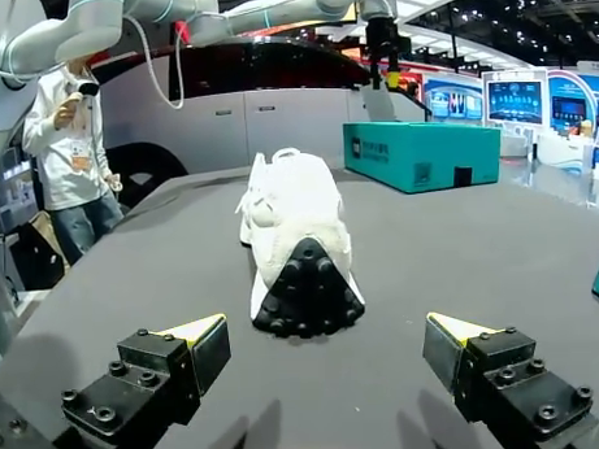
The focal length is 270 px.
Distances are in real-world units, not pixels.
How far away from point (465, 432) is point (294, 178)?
0.632 ft

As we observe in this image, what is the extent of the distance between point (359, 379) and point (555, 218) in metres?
0.453

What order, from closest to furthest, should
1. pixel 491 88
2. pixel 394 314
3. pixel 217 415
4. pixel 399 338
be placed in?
pixel 217 415 < pixel 399 338 < pixel 394 314 < pixel 491 88

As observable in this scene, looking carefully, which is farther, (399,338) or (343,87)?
(343,87)

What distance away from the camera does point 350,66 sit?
99.43 inches

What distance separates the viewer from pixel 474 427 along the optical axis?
96mm

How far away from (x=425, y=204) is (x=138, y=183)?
106.99 inches

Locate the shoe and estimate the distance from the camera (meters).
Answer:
[295, 245], 0.173 meters

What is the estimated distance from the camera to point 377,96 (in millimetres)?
899

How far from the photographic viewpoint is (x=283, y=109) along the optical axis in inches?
99.54

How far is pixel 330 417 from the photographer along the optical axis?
0.127m

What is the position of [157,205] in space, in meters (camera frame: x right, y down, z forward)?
(-0.350, -0.045, 0.616)

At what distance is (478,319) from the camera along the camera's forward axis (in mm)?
176

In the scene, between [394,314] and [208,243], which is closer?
[394,314]

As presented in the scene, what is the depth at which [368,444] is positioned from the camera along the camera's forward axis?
0.106m

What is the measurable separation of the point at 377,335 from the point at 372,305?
0.037 metres

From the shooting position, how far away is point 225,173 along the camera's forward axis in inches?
37.29

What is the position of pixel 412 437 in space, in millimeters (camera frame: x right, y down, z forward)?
(56, 114, 103)
